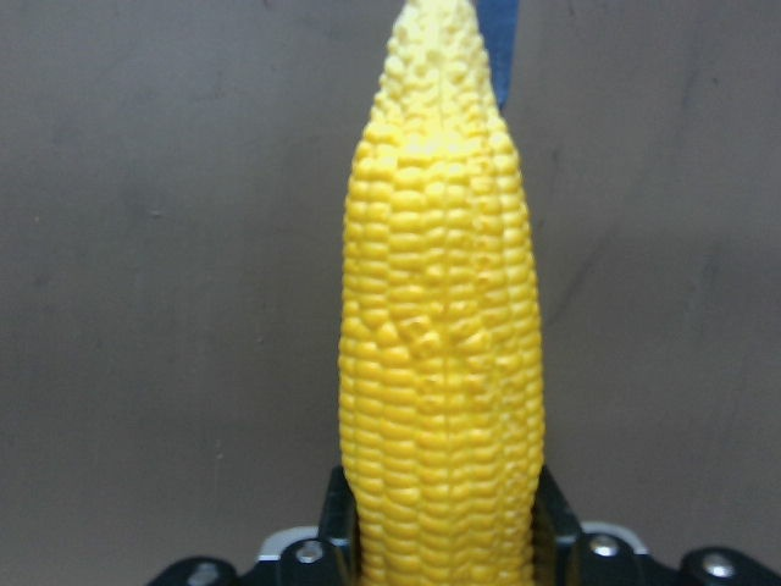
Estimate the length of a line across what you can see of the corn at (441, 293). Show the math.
True size: about 4.1 cm
Endpoints: (343, 293), (536, 293)
Size in pixels = 536 - 343 = 193 px
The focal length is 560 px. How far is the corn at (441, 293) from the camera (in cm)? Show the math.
Distance = focal length * true size / size in pixels = 560 * 4.1 / 193 = 11.9 cm
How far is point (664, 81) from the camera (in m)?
0.138
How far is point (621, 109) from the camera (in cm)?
14.1
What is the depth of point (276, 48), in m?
0.146
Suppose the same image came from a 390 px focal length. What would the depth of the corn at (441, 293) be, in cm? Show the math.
Distance = focal length * true size / size in pixels = 390 * 4.1 / 193 = 8.3 cm
